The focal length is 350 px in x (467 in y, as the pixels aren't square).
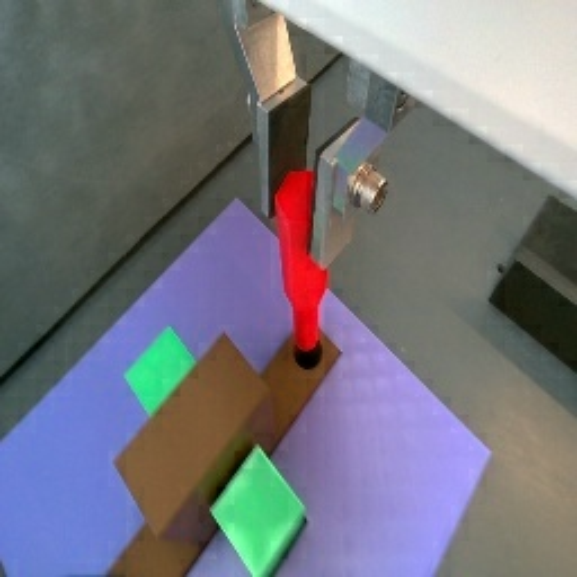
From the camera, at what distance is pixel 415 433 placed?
21.8cm

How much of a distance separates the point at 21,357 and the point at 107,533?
0.577ft

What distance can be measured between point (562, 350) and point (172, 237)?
351 mm

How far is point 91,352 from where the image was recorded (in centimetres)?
24.6

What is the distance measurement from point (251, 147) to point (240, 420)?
30.1 cm

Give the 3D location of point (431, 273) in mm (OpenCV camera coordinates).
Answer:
(139, -12, 326)

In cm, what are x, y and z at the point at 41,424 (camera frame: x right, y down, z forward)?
(-15.6, 6.5, 22.7)

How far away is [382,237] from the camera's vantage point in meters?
0.34

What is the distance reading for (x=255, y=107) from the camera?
0.454 ft

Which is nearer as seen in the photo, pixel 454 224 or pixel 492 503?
pixel 492 503

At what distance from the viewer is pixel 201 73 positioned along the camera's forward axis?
0.36 meters

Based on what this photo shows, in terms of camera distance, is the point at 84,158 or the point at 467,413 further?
the point at 84,158

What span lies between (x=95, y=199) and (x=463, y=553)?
363 millimetres

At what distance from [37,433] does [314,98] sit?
37.4 cm

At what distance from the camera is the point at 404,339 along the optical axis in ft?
0.99

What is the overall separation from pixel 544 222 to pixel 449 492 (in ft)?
0.73

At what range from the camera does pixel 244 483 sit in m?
0.16

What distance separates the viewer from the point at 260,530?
0.495ft

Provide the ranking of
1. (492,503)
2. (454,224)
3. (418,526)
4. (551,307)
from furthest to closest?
1. (454,224)
2. (551,307)
3. (492,503)
4. (418,526)

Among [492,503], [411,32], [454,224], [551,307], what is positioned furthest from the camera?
[454,224]

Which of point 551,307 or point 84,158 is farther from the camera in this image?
point 84,158

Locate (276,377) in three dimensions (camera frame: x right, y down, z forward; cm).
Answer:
(-0.4, 4.1, 22.4)

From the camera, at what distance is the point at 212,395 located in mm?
150
